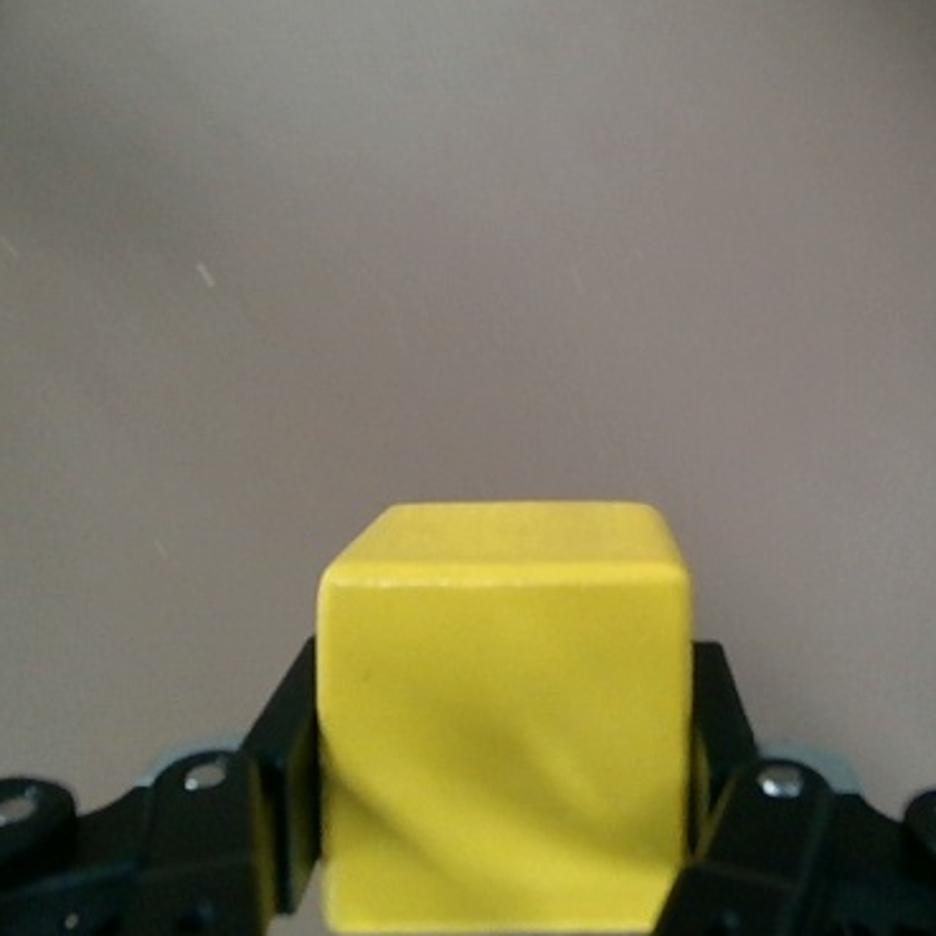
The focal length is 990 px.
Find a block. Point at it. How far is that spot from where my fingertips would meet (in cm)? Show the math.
Where the fingertips would meet: at (522, 693), depth ≈ 16.4 cm
Block: at (506, 643), depth ≈ 12.9 cm
Ahead = object depth - fingertip depth = 12.9 - 16.4 = -3.5 cm
Right of the fingertips ≈ 0.0 cm
Down from the fingertips ≈ -1.9 cm
Straight-line distance = √(ahead² + right² + down²) = √((-3.5)² + 0.0² + (-1.9)²) = 4.0 cm
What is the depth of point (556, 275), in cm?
50.7
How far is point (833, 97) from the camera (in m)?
0.500
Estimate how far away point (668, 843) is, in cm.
12.9
